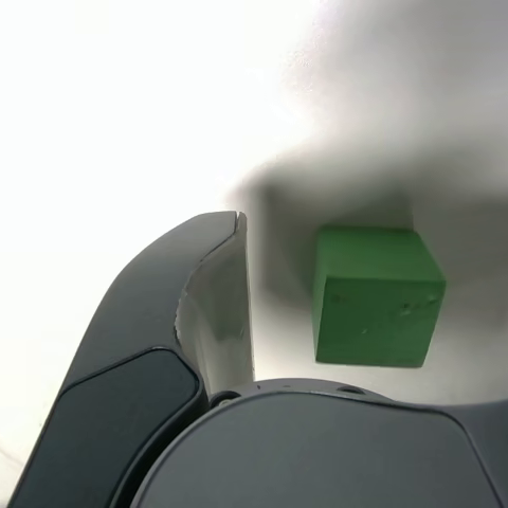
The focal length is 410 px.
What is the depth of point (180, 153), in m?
0.165
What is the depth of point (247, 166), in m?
0.165
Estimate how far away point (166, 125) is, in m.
0.160
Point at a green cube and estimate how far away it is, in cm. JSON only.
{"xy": [374, 293], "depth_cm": 14.2}
